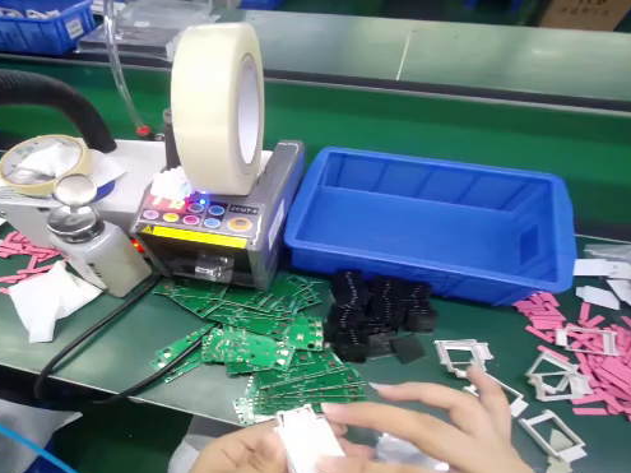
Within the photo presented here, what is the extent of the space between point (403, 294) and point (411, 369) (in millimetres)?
90

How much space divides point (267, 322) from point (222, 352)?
55 mm

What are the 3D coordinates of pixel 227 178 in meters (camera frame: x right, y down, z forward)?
(-0.056, -0.049, 0.256)

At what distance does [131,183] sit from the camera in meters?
0.371

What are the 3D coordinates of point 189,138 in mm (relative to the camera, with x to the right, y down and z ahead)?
(-72, -75, 232)

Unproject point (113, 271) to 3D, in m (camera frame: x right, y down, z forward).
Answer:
(-0.188, 0.041, 0.345)

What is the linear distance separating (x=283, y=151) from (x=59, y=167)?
0.205 metres

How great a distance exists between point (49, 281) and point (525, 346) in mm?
479

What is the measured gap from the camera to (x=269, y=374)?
328 millimetres

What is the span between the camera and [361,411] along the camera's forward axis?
0.607ft

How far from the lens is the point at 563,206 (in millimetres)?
437

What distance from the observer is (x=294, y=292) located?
1.305 ft

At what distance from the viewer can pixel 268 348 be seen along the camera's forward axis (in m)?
0.339

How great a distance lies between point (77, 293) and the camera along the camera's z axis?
14.33 inches

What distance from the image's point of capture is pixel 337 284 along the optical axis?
0.403 meters

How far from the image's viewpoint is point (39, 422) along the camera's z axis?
540mm
